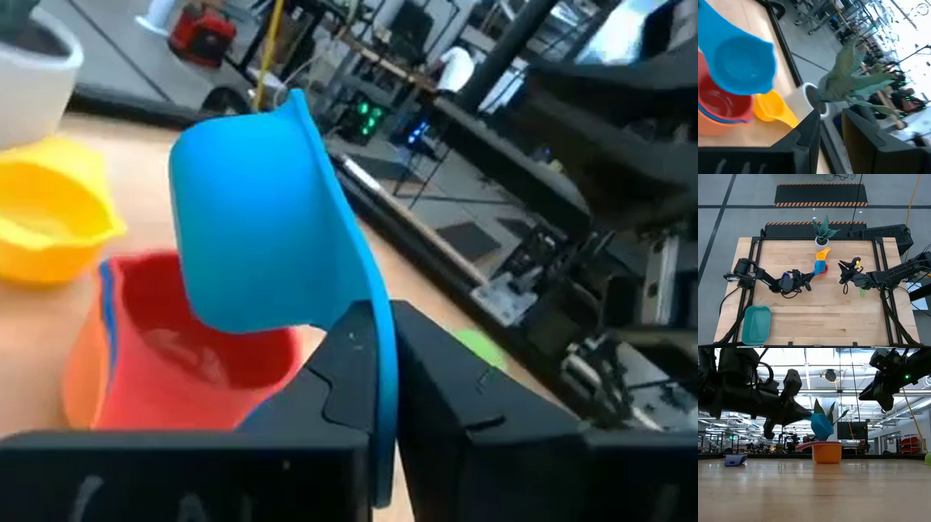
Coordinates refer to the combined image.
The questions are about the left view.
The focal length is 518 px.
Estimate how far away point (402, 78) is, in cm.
398.9
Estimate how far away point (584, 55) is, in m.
0.796
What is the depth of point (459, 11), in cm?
413.1
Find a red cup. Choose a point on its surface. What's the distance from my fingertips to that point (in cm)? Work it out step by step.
Where the fingertips would meet: at (373, 330), depth ≈ 11.0 cm
Red cup: at (194, 354), depth ≈ 23.0 cm
Ahead = object depth − fingertip depth = 23.0 − 11.0 = 12.0 cm
Right of the fingertips ≈ -6.8 cm
Down from the fingertips ≈ 3.2 cm
Total distance = √(ahead² + right² + down²) = √(12.0² + (-6.8)² + 3.2²) = 14.2 cm
